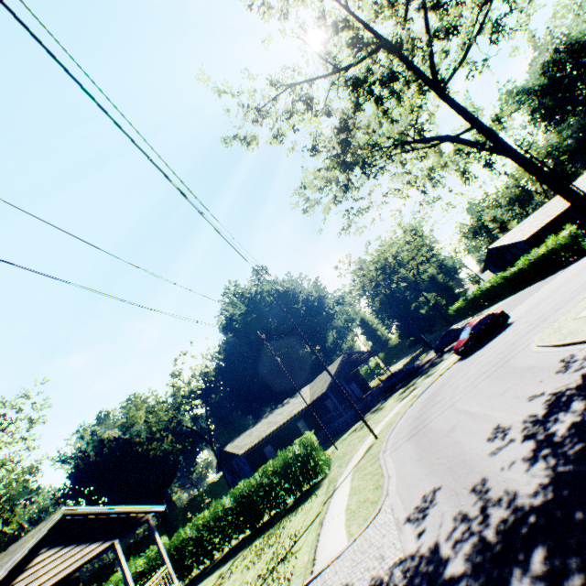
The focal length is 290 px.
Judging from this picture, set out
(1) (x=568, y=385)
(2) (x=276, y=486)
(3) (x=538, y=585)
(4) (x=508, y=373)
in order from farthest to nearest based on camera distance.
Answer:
(2) (x=276, y=486)
(4) (x=508, y=373)
(1) (x=568, y=385)
(3) (x=538, y=585)

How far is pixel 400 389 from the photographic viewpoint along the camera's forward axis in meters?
30.5

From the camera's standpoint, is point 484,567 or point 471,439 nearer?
point 484,567

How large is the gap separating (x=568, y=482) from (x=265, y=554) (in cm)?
1329

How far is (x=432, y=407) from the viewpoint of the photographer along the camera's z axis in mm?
16359

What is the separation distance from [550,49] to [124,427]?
12523 cm

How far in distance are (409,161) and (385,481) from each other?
20.7 meters

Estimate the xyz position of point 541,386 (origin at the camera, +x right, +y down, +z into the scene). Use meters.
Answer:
(8.35, 3.15, 9.84)

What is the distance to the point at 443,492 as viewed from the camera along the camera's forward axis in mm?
8156

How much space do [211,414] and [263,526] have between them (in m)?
62.6

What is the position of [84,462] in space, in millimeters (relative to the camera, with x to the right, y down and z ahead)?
(-37657, 30705, 52969)

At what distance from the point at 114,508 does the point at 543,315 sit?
2609 centimetres

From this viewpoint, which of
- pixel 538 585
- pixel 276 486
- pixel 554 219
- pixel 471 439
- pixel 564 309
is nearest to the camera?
pixel 538 585

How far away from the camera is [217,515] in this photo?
20.5 meters

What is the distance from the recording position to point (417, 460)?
37.2ft

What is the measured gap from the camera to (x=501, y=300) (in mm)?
40375

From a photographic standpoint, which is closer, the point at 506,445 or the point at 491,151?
the point at 506,445

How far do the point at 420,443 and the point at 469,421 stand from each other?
2.48 m

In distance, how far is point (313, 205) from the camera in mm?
21188

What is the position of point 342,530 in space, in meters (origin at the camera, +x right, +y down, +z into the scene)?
(1.71, 8.16, 10.06)

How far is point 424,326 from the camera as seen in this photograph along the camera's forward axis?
2222 inches

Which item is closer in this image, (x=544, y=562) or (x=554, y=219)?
(x=544, y=562)

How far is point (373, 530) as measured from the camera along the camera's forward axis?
28.9ft
